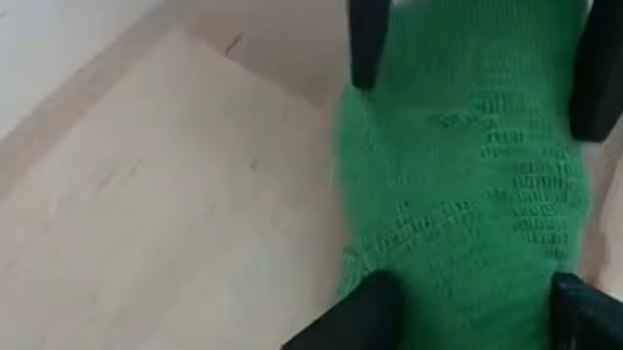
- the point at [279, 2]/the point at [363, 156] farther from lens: the point at [279, 2]
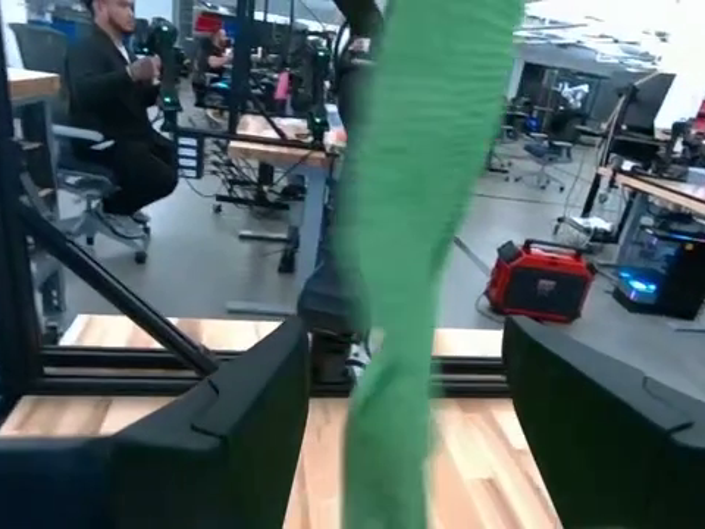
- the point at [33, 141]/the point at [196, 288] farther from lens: the point at [196, 288]
